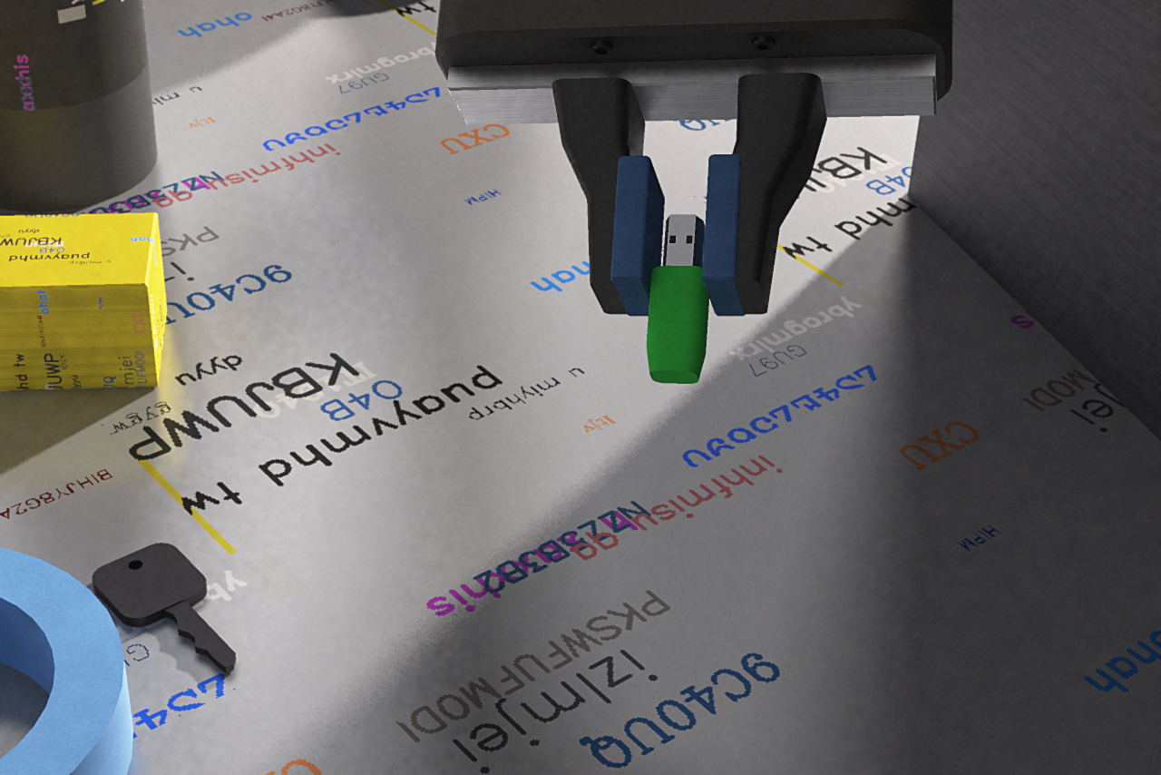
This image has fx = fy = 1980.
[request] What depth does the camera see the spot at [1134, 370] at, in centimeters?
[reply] 61.8 cm.
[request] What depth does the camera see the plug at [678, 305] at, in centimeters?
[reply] 40.6 cm.
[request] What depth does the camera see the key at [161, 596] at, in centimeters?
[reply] 53.1 cm.
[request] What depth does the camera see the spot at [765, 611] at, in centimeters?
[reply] 54.1 cm.
